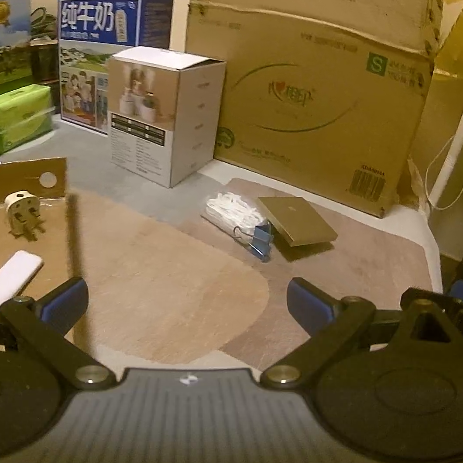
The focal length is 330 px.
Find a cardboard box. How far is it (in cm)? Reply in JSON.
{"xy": [164, 95], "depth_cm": 41.9}
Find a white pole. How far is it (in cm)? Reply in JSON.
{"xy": [454, 148], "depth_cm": 69.5}
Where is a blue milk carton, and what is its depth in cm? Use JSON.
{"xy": [96, 26], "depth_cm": 51.4}
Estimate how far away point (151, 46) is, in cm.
51.4
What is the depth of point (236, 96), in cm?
50.9
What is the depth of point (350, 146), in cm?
45.2
